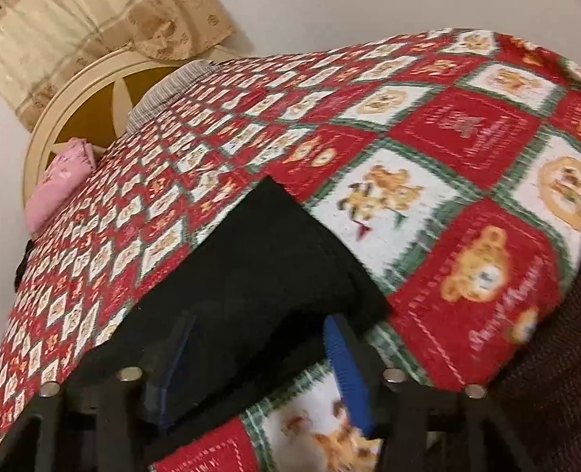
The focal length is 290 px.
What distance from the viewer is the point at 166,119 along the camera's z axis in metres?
1.056

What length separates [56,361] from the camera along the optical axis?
359 millimetres

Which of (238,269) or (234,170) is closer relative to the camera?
(238,269)

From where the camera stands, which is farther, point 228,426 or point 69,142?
point 69,142

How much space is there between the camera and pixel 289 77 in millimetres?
624

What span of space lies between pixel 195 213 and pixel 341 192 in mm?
202

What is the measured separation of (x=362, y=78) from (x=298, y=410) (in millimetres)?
388

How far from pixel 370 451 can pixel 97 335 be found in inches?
13.28

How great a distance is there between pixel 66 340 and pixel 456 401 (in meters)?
0.557

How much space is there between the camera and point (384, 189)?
0.179 metres

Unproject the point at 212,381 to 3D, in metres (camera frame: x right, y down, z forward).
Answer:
(-0.044, 0.086, 0.152)

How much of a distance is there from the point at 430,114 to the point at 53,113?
2.021 metres

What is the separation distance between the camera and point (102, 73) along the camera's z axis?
129.2 cm

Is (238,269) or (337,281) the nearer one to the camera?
(337,281)

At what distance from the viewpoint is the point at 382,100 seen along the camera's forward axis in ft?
0.847

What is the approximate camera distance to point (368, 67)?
38.3 centimetres

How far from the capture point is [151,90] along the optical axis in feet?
4.466

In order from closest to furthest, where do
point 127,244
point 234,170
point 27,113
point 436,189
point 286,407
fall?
point 286,407 → point 436,189 → point 234,170 → point 127,244 → point 27,113

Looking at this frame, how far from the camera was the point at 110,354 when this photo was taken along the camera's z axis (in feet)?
0.698

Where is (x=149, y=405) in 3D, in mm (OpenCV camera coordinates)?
(-37, 46, 61)

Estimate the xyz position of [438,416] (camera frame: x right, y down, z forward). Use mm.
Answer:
(43, 50, 62)

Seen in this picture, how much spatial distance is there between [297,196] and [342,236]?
6.0 cm

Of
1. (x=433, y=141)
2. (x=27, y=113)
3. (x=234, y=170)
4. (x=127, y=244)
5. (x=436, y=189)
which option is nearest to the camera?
(x=436, y=189)
